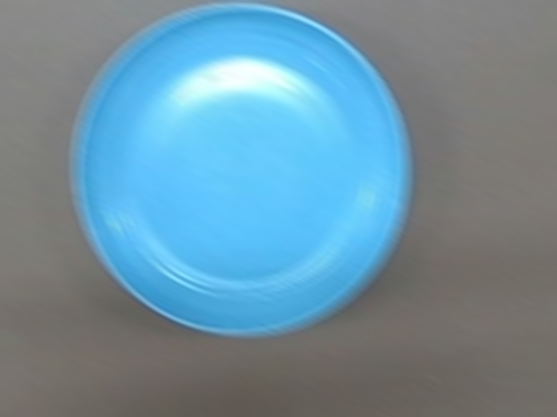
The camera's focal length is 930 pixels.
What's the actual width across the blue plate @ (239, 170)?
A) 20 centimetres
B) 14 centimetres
A
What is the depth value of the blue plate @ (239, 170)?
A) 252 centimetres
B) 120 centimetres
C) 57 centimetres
C
